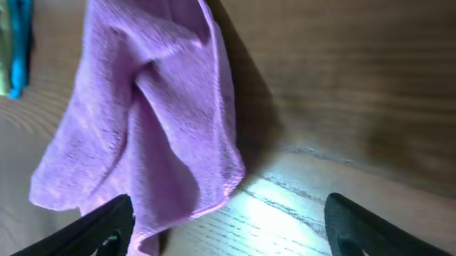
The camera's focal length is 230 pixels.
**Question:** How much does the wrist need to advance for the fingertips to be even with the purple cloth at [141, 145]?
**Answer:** 3.4 in

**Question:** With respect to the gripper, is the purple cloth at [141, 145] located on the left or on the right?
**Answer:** Left

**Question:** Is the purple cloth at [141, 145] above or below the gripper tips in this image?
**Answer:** Above

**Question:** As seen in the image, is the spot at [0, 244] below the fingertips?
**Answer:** Yes

